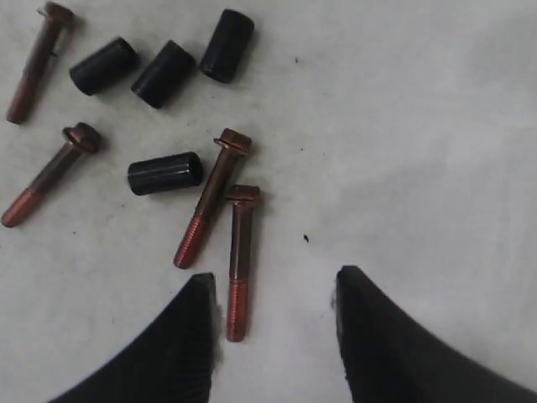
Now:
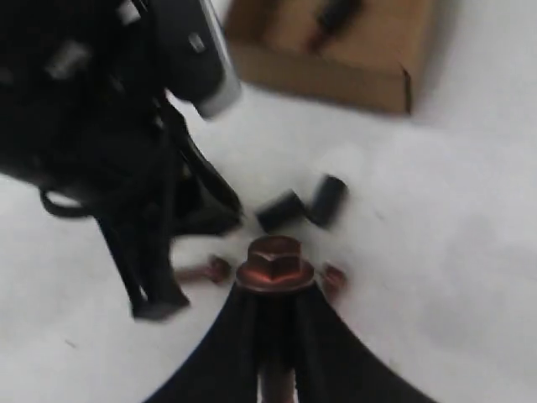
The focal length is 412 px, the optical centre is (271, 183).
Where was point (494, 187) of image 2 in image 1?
out of view
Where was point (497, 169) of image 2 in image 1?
out of view
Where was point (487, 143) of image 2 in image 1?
out of view
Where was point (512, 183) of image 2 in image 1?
out of view
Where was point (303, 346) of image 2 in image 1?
on the gripper
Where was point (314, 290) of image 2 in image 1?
on the gripper
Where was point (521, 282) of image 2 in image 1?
out of view
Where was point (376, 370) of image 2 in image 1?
on the gripper
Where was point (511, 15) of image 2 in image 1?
out of view
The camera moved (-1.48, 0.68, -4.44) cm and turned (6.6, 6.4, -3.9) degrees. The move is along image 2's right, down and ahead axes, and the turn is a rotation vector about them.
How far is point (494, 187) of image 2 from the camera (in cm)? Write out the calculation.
In image 1: out of view, so can't triangulate
Depth by eye ~ 23.4 cm
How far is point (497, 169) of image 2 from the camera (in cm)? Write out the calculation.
In image 1: out of view, so can't triangulate
Depth by eye ~ 23.6 cm
